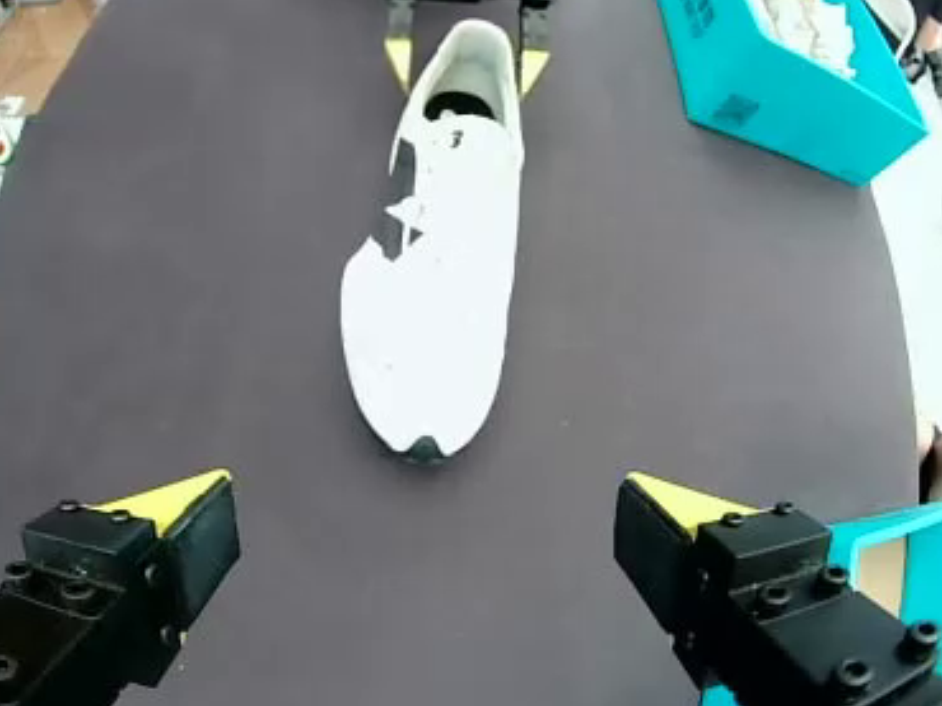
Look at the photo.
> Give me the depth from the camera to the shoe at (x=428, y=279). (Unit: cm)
Close to 31.5 centimeters.
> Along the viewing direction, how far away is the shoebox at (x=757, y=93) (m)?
0.437 meters from the camera.
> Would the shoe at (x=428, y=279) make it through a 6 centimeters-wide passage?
no
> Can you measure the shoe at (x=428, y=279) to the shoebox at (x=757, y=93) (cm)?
Straight line: 39.7 centimeters.
